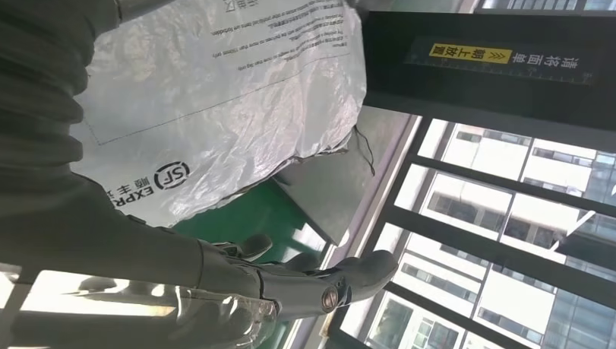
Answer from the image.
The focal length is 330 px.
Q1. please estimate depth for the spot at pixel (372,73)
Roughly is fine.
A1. 46 cm

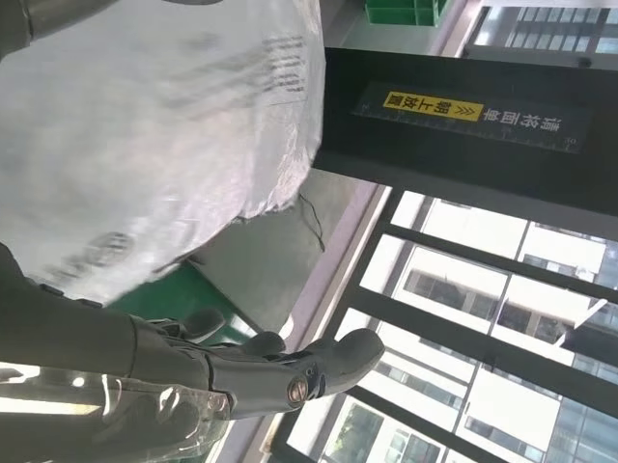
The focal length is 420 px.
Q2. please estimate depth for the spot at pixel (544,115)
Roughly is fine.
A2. 39 cm

